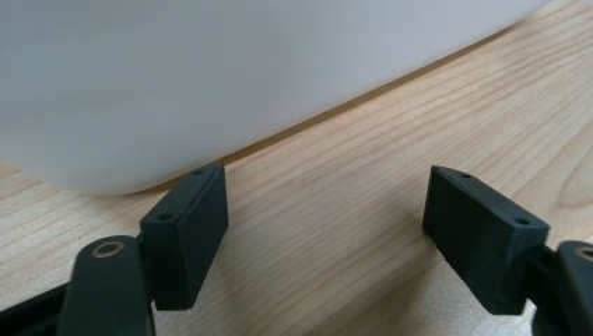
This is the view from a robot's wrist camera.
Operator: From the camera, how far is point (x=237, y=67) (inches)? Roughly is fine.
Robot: around 3 in
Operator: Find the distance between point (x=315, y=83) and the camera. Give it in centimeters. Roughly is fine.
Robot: around 10 cm
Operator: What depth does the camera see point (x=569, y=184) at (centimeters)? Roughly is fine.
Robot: around 11 cm
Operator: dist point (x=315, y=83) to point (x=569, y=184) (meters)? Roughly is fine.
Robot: around 0.10 m
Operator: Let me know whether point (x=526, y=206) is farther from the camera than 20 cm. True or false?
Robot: false
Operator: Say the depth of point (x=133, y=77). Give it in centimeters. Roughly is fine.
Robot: around 7 cm
